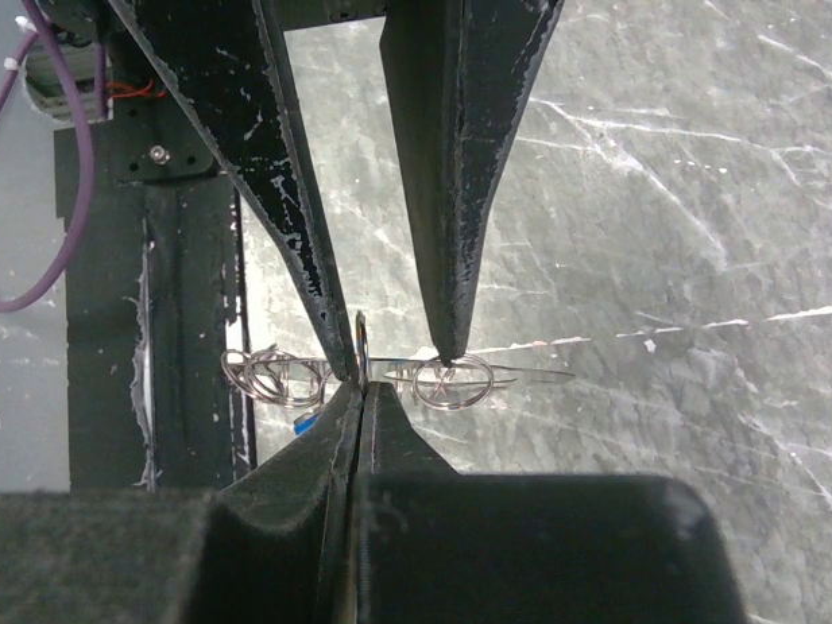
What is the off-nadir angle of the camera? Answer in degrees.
10
